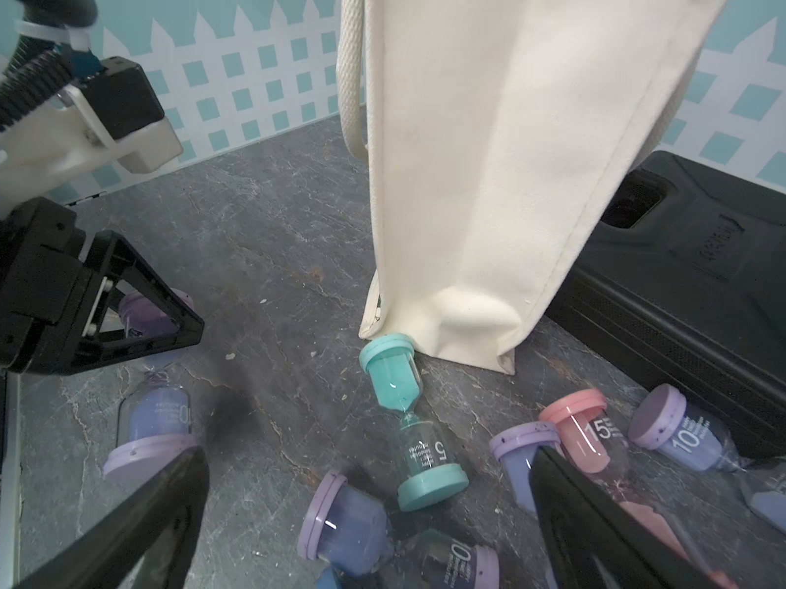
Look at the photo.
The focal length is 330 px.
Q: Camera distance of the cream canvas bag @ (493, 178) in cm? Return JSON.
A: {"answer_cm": 18.3}
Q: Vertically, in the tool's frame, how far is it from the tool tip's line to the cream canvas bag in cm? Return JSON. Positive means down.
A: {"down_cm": -5.6}
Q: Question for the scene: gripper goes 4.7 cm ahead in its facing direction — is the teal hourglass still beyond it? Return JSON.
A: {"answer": true}
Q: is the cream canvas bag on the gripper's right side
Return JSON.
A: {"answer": true}
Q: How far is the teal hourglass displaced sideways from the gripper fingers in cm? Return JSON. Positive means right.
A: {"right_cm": 2.5}
